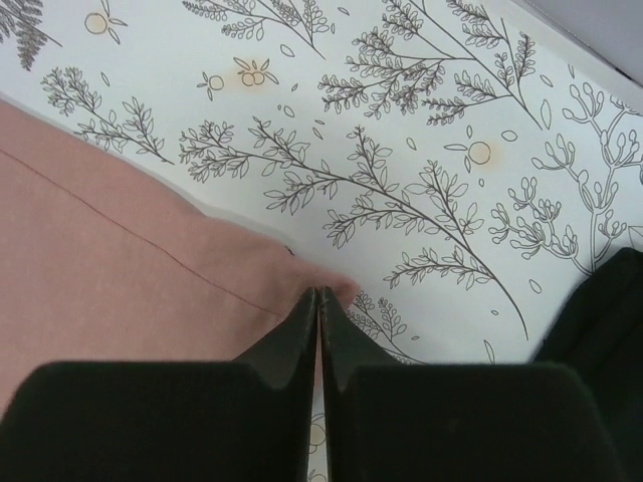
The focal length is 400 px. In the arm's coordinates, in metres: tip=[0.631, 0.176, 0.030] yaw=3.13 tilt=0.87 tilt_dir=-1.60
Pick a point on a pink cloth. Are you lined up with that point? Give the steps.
Pink cloth: pixel (117, 273)
Spot straight below the gripper: (318, 292)
Error right in the picture ≈ -0.080 m
Error up in the picture ≈ 0.008 m
Picture right, in the arm's axes = (cos(yaw), sin(yaw)) = (cos(3.13), sin(3.13)) = (-1.000, 0.012)
Picture up, in the arm's axes = (-sin(yaw), cos(yaw)) = (-0.012, -1.000)
Move = error right × picture right + error up × picture up = -0.080 × (-1.000, 0.012) + 0.008 × (-0.012, -1.000) = (0.080, -0.009) m
New position = tip + move = (0.631, 0.176) + (0.080, -0.009) = (0.711, 0.167) m
Distance to move = √(0.080² + (-0.009)²) = 0.081 m
Lined up (within 0.02 m)? 0.081 ≥ 0.02, so no
